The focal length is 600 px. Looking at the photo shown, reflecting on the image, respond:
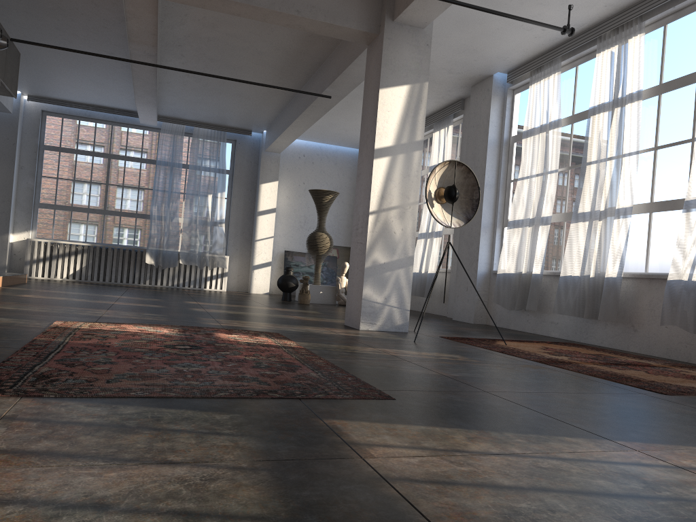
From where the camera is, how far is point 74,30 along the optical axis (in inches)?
359

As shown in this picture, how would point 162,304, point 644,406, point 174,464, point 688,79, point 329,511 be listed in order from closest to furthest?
point 329,511, point 174,464, point 644,406, point 688,79, point 162,304

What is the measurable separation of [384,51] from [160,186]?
9.11 m

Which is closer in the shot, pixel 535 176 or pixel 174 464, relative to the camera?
pixel 174 464

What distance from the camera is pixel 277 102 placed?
12.1 metres

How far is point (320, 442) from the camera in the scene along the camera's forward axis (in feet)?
6.69

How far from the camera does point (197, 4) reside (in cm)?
646

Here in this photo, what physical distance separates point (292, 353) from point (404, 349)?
1250mm

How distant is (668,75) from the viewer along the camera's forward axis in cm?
665

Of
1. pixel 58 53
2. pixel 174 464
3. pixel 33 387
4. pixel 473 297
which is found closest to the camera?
pixel 174 464

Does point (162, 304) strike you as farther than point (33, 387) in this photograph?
Yes

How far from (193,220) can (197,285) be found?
155 cm

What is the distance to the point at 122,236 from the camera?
1403cm

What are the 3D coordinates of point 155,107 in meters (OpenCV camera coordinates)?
(-4.13, -3.16, 11.38)

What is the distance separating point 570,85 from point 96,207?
10.7 metres

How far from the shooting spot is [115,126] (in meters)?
13.9

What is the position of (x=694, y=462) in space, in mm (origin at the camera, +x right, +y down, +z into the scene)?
(1157, 679, 2170)

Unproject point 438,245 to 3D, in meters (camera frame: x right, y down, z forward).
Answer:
(1.20, -0.54, 11.24)

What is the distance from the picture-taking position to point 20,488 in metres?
1.43

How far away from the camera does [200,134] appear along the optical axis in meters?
14.4

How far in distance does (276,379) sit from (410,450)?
127cm

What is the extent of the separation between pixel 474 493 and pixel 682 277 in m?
5.05

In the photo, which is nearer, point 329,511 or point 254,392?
point 329,511
